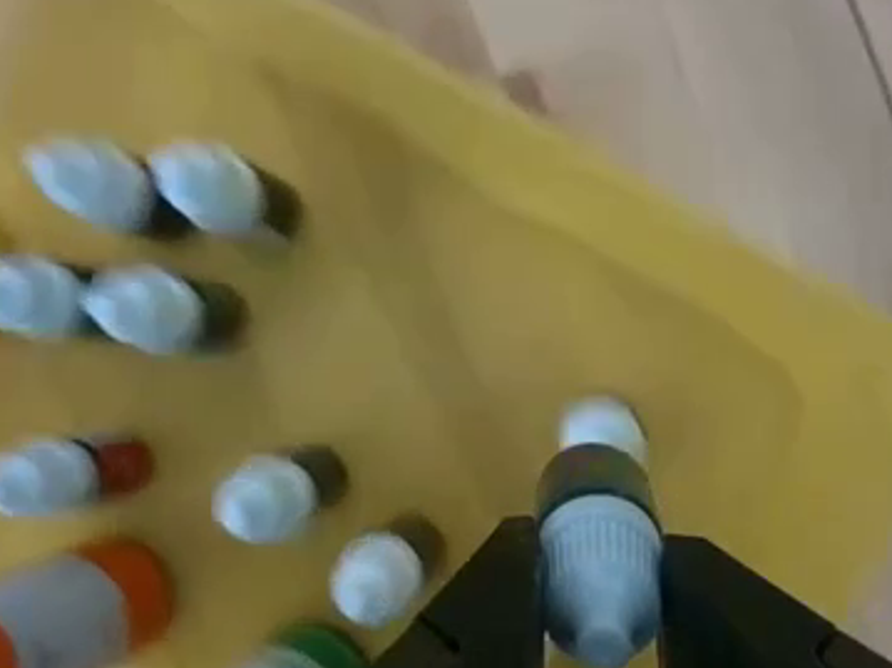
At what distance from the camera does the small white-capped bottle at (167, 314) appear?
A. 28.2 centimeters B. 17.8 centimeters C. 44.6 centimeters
B. 17.8 centimeters
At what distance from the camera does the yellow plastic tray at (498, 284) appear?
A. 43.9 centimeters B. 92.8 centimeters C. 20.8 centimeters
C. 20.8 centimeters
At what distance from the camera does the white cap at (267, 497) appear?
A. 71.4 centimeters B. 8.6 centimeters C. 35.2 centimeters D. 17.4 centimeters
D. 17.4 centimeters
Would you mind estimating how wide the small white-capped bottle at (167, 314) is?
1.8 centimeters
